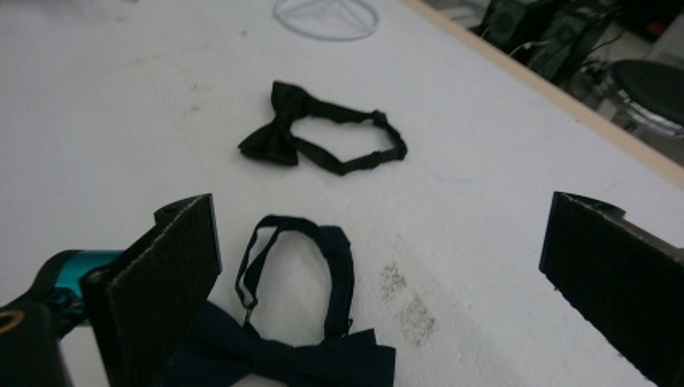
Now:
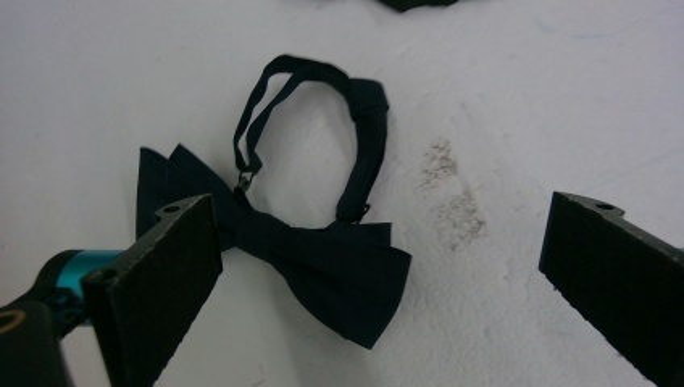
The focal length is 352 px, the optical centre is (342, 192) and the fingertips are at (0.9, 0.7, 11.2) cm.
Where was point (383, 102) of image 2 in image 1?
[345, 240]
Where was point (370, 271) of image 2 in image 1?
[366, 371]
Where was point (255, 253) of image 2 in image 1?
[270, 375]
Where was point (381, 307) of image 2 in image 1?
out of view
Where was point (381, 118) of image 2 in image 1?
[346, 252]
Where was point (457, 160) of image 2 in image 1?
[404, 275]
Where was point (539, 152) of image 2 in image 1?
[457, 261]
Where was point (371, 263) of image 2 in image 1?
[367, 362]
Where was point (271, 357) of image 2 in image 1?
out of view
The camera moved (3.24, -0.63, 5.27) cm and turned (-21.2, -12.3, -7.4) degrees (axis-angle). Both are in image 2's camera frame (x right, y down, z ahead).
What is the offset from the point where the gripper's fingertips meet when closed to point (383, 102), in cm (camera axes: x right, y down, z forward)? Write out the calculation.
Same point in image 1: (345, 240)
Lens distortion: small
With the camera's turn undone = (345, 240) rotated by (21.2, 12.3, 7.4) degrees = (426, 112)
Disparity in x = 426 - 383 = 43 px
Pixels from centre = 426 - 342 = 84 px
Depth = (focal length · move right - pixels from centre · move ahead) / disparity = (352 · 3.24 - 84 · 5.27) / 43 = (1140.48 - 442.68) / 43 = 697.8 / 43 = 16.2 cm
Right of the camera = (x - centre x) · depth / focal length = (383 - 342) · 16.2 / 352 = 1.9 cm
Down from the camera = (y - centre y) · depth / focal length = (102 - 192) · 16.2 / 352 = -4.1 cm
From the fingertips = (right, down, depth) - fingertips = (1.9, -4.1, 16.2) - (0.9, 0.7, 11.2) = (1.0, -4.8, 5.0) cm
Between the fingers? no
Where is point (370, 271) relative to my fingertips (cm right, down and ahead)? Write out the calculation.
Same point in image 1: (366, 371)
Lens distortion: small
With the camera's turn undone = (366, 371) rotated by (21.2, 12.3, 7.4) degrees = (424, 236)
Disparity in x = 424 - 370 = 54 px
Pixels from centre = 424 - 342 = 82 px
Depth = (focal length · move right - pixels from centre · move ahead) / disparity = (352 · 3.24 - 82 · 5.27) / 54 = (1140.48 - 432.14) / 54 = 708.34 / 54 = 13.1 cm
Right of the camera = (x - centre x) · depth / focal length = (370 - 342) · 13.1 / 352 = 1.0 cm
Down from the camera = (y - centre y) · depth / focal length = (271 - 192) · 13.1 / 352 = 2.9 cm
From the fingertips = (right, down, depth) - fingertips = (1.0, 2.9, 13.1) - (0.9, 0.7, 11.2) = (0.1, 2.2, 1.9) cm
Between the fingers? no
